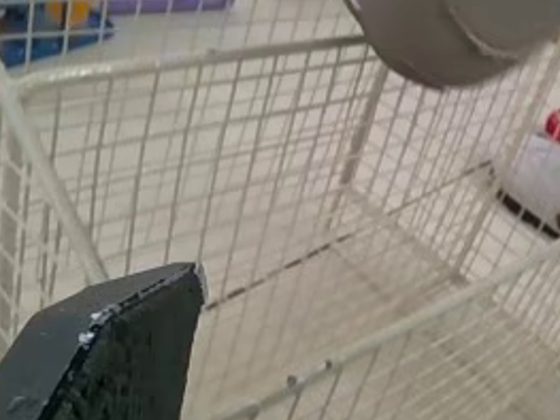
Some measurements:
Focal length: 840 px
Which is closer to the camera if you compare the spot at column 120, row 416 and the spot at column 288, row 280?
the spot at column 120, row 416
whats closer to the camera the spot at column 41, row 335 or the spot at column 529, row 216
the spot at column 41, row 335
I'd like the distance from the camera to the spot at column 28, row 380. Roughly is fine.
71 mm
